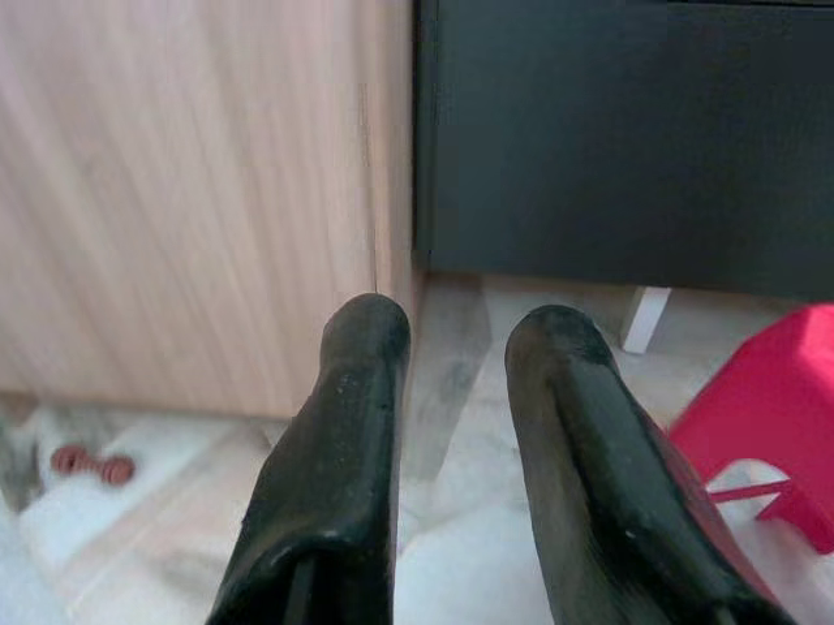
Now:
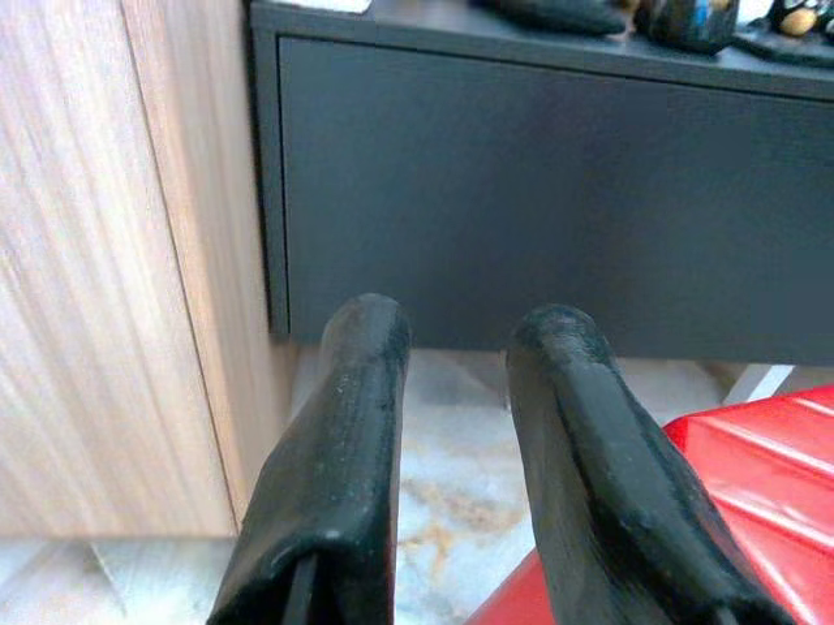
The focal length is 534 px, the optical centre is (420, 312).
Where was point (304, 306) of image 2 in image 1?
[443, 236]
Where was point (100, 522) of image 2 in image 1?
[279, 405]
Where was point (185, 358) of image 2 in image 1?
[357, 258]
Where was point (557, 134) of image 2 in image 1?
[686, 66]
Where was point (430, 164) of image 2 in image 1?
[562, 100]
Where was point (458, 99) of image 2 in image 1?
[591, 37]
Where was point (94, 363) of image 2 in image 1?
[289, 261]
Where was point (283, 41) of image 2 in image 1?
out of view
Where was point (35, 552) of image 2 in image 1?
[225, 431]
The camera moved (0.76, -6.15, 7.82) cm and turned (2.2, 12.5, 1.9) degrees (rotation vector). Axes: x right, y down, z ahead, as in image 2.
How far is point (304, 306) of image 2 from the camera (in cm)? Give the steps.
Match in image 1: (443, 236)
Lens distortion: small
Corrected for the turn = (443, 236) rotated by (-2.2, -12.5, -1.9) degrees = (323, 257)
Disparity in y = 257 − 306 = -49 px
Pixels from centre = 257 − 312 = -55 px
Depth = (focal length × move down − pixels from centre × move ahead) / disparity = (534 × (-6.15) − (-55) × 7.82) / (-49) = (-3284.1 − (-430.1)) / (-49) = -2854 / (-49) = 58.2 cm
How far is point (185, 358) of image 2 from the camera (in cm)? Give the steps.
Match in image 1: (357, 258)
Lens distortion: small
Corrected for the turn = (357, 258) rotated by (-2.2, -12.5, -1.9) degrees = (233, 281)
Disparity in y = 281 − 358 = -77 px
Pixels from centre = 281 − 312 = -31 px
Depth = (focal length × move down − pixels from centre × move ahead) / disparity = (534 × (-6.15) − (-31) × 7.82) / (-77) = (-3284.1 − (-242.42)) / (-77) = -3041.68 / (-77) = 39.5 cm
